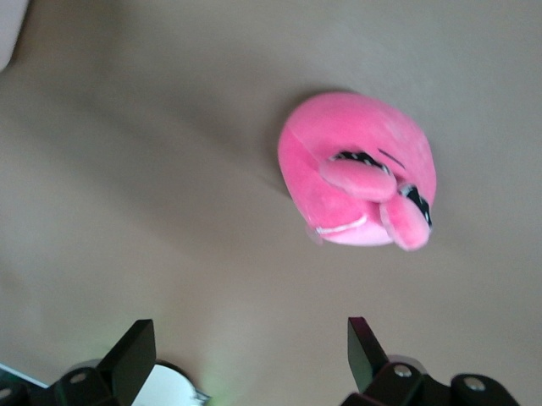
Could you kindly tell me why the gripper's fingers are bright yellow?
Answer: They're black, not yellow.
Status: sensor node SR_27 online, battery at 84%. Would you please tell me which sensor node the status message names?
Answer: The status message names sensor node SR_27.
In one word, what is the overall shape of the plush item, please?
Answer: Round
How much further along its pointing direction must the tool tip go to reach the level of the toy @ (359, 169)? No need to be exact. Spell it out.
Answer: Ten centimetres
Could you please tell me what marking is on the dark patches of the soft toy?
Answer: Small white dots
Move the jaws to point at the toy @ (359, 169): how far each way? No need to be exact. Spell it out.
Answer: Right: eight centimetres / up: eight centimetres
